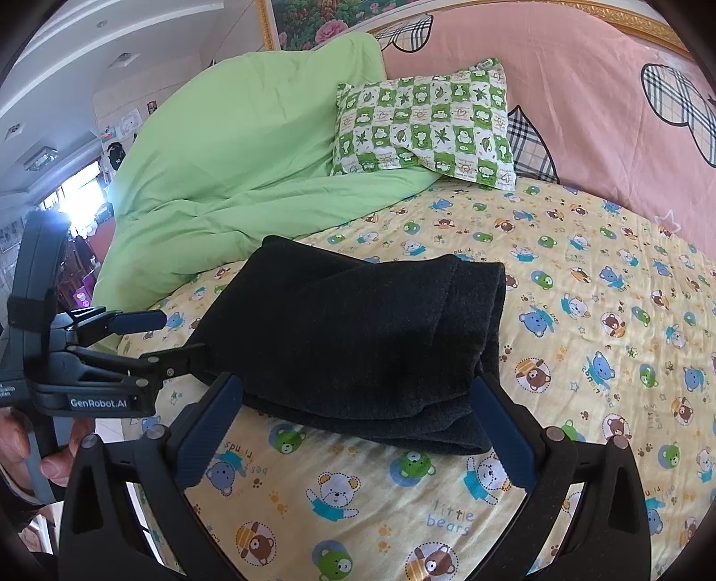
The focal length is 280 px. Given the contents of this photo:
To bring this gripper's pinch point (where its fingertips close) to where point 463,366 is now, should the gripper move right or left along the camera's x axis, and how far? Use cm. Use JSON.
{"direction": "right", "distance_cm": 5.3}

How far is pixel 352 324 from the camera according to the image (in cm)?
16.6

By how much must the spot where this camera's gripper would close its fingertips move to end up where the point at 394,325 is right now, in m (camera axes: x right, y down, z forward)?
(0.022, -0.019, 0.030)

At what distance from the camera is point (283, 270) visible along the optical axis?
229 mm

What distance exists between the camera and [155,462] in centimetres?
4.9

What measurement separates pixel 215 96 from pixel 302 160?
0.28m

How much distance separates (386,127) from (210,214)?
34.7 centimetres

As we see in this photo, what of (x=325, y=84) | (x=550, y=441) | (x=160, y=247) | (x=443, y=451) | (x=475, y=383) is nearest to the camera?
(x=550, y=441)

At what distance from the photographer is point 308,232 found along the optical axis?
43.0cm

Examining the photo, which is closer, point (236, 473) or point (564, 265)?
point (236, 473)

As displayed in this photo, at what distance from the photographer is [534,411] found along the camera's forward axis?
0.15 metres

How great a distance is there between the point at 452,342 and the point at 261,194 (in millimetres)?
433

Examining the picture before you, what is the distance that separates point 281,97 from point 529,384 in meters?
0.65

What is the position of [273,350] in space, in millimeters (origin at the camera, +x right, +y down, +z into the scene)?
(-55, 37, 176)

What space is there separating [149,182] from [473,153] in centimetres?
64.4

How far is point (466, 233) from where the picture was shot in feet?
1.09

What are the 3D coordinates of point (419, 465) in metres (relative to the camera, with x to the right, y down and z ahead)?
(0.041, 0.108, 0.147)

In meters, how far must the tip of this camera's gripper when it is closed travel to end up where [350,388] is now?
0.03

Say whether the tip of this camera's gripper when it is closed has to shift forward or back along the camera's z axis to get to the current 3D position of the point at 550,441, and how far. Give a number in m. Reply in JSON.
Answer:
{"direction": "back", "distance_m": 0.069}

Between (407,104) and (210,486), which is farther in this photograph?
(407,104)

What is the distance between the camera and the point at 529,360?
18.6cm

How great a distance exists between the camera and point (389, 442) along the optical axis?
15.1 centimetres

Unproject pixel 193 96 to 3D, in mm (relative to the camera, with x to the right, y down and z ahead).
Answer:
(-383, -469, 436)

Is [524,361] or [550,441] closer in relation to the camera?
[550,441]

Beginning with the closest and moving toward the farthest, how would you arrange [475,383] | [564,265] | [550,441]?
[550,441] → [475,383] → [564,265]

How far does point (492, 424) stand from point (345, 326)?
4.11 inches

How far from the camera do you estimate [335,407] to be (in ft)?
0.48
